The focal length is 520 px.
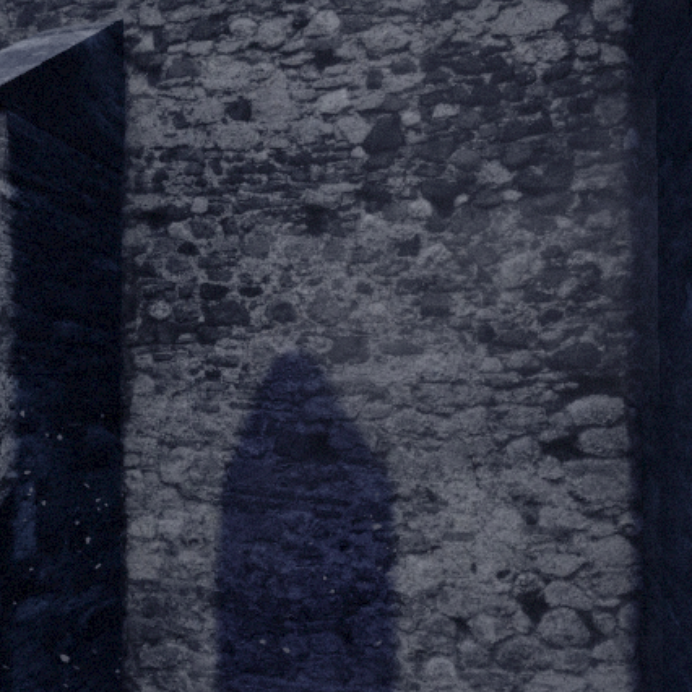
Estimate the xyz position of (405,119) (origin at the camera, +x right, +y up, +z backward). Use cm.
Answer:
(43, 154, -373)

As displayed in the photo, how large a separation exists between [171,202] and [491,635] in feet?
12.6

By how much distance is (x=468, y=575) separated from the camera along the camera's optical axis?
3.28 meters

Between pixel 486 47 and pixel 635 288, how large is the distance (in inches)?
74.8

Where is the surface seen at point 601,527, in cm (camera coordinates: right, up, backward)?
(165, -117, -309)

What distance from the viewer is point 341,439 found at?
362 centimetres

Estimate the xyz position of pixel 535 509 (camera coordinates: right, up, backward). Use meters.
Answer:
(1.25, -1.08, -3.21)

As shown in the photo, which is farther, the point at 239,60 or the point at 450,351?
the point at 239,60

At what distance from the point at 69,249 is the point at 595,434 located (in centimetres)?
366

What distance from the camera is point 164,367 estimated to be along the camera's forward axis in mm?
4038

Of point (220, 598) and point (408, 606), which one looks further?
point (220, 598)

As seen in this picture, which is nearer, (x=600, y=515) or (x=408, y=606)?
(x=600, y=515)

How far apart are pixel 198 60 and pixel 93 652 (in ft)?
14.2

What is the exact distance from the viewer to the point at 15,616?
313 centimetres

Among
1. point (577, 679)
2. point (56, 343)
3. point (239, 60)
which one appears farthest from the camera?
point (239, 60)

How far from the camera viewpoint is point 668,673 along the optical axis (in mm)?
2528

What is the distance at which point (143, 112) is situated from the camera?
4.29 meters

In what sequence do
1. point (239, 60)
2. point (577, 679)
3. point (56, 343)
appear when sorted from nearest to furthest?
point (577, 679)
point (56, 343)
point (239, 60)

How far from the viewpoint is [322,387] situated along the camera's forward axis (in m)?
3.69

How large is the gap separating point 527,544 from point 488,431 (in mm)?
789

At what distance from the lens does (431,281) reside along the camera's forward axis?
356 cm

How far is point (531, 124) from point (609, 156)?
0.55 meters

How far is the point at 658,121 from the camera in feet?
9.50
